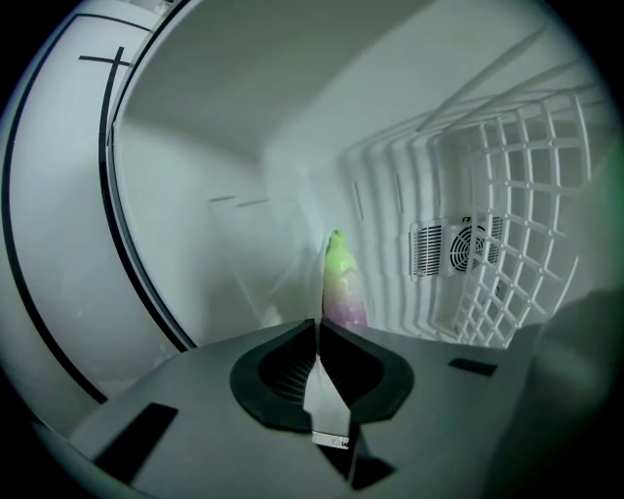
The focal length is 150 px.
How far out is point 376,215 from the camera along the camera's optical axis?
21.0 cm

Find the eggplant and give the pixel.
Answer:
(342,293)

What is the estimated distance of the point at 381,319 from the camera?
28.2cm

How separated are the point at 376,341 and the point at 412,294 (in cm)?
23.7

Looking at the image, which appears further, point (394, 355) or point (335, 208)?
point (335, 208)

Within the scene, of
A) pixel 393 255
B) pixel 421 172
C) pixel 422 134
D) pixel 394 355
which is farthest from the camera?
pixel 393 255

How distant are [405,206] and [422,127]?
11.1 centimetres

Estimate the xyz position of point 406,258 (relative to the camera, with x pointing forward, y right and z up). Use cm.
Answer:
(22.2, 15.8, -1.9)

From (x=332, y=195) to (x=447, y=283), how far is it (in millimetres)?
262

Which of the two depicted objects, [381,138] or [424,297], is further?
[424,297]

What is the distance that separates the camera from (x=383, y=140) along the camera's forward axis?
159 millimetres

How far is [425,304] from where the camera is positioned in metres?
0.241

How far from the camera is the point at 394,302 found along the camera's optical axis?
26.0 cm

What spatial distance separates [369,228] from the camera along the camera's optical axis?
0.724 feet

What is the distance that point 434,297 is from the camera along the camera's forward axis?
230 millimetres

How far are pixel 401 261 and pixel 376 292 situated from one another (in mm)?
77

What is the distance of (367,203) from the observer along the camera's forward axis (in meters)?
0.206

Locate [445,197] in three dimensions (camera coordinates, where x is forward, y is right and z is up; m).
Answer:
(0.168, 0.197, 0.074)
